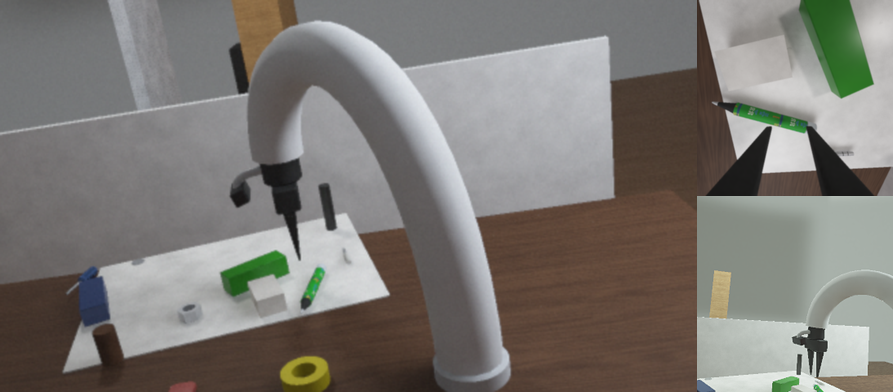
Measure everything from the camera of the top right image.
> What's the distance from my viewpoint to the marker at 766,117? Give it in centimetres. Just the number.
16
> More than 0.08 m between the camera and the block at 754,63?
yes
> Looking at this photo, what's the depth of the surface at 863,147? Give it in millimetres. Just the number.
199
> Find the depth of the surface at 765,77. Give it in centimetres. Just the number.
13
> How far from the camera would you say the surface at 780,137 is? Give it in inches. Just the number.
7
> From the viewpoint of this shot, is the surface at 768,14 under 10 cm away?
no
